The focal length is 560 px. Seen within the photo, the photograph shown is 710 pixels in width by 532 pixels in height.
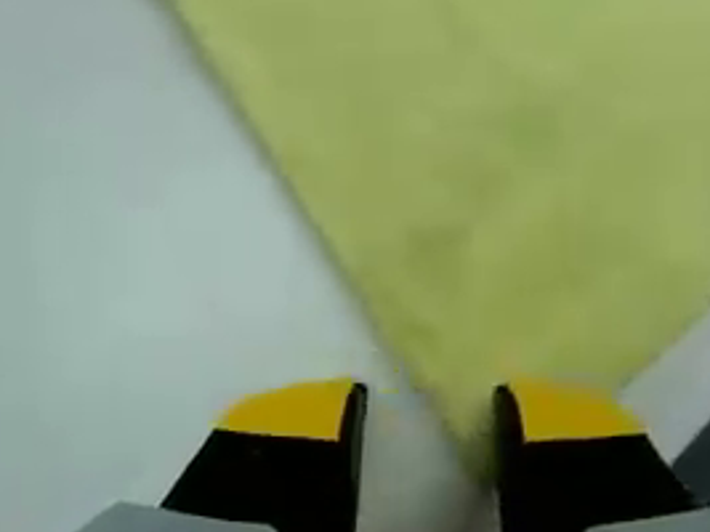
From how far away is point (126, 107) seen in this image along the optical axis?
14.4cm

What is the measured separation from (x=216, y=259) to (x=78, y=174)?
47mm

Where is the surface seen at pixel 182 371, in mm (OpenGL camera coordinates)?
(-42, -27, -132)

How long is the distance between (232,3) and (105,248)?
0.259 ft

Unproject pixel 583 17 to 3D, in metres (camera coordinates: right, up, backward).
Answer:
(0.072, 0.076, -0.155)

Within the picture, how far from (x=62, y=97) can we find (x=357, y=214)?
0.304 ft

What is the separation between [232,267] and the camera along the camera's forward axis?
0.14 meters

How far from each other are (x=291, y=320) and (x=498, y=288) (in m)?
0.05

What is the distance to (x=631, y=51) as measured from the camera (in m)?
0.15

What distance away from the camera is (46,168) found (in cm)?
14.0

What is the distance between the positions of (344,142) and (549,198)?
0.06 metres

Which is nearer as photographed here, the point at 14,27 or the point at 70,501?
the point at 70,501

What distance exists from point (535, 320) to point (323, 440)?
0.07m

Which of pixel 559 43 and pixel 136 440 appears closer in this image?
pixel 136 440

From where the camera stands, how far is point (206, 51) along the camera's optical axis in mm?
147

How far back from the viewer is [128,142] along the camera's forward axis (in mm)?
142

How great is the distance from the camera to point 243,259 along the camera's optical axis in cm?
13.8

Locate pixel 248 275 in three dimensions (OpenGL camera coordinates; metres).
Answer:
(-0.026, -0.003, -0.137)

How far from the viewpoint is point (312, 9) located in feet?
0.50

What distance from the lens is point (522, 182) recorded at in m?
0.14
